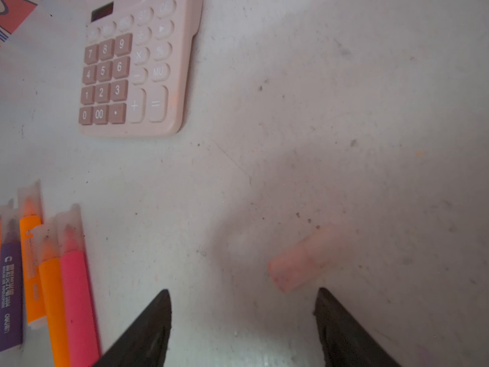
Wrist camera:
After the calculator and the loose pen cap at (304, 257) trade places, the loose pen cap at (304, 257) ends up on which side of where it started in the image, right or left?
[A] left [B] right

[A] left

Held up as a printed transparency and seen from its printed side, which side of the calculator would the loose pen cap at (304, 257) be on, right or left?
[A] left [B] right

[B] right

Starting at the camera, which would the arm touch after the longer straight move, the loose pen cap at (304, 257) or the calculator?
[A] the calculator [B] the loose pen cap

[A] the calculator

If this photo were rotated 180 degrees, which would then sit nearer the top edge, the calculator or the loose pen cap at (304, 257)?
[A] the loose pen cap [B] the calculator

[A] the loose pen cap

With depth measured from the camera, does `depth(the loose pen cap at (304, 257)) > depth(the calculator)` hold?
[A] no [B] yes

[A] no

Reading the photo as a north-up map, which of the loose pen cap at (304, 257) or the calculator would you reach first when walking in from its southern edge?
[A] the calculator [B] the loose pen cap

[B] the loose pen cap

